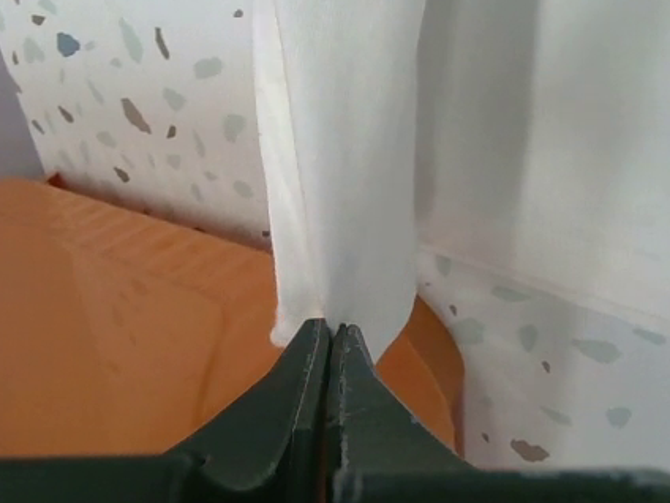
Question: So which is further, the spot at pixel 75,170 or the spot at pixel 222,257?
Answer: the spot at pixel 75,170

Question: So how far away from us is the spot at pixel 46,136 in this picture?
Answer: 38.7 cm

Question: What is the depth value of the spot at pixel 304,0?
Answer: 14.1 cm

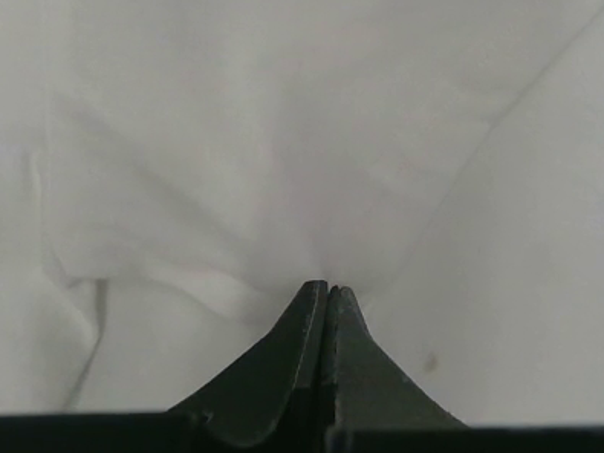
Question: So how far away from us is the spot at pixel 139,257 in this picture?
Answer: 17.5 cm

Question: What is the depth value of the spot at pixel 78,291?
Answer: 17.6 cm

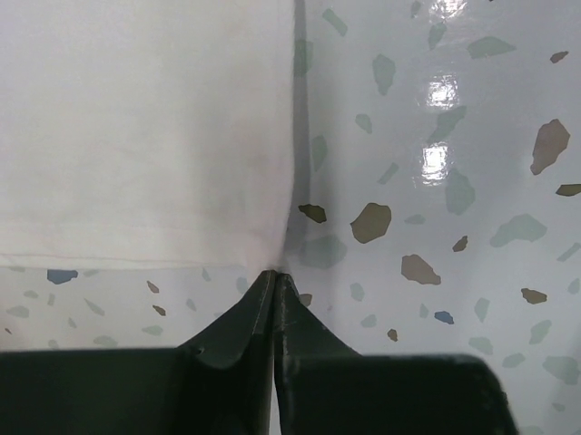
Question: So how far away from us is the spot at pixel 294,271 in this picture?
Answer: 17.6 cm

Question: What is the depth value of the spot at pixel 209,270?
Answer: 18.3 cm

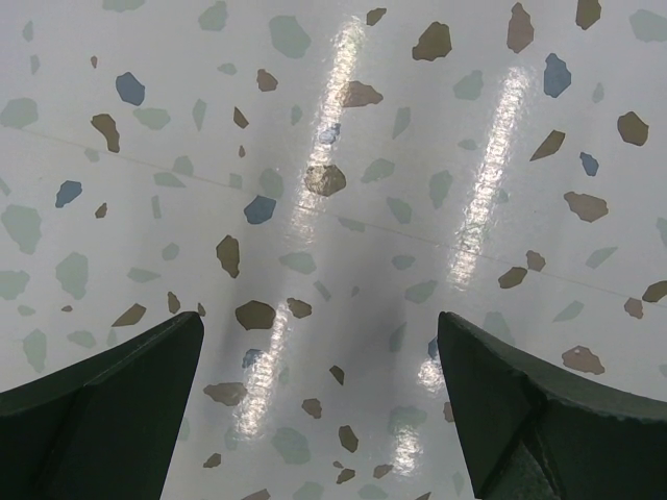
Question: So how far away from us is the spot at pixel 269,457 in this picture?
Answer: 19.6 cm

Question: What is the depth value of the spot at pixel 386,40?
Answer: 18.0 cm

